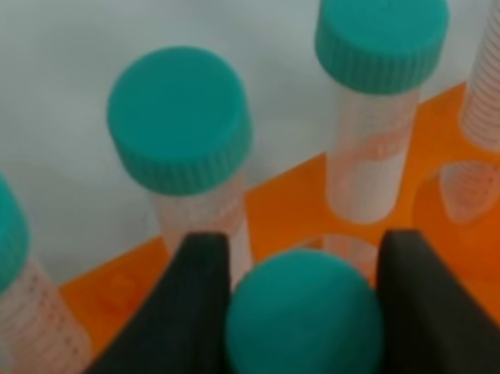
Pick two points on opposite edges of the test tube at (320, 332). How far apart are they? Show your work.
Actual size ≈ 1.9 cm
Edge pixels: (225, 332), (381, 332)
Size in pixels = 381 - 225 = 156 px
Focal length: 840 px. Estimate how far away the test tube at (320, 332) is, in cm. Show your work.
Depth = focal length * actual size / size in pixels = 840 * 1.9 / 156 = 10.2 cm
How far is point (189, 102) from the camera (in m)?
0.127
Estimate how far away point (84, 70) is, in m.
0.272
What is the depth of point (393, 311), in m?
0.106
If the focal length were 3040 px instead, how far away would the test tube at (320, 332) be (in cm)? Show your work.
Depth = focal length * actual size / size in pixels = 3040 * 1.9 / 156 = 37.0 cm
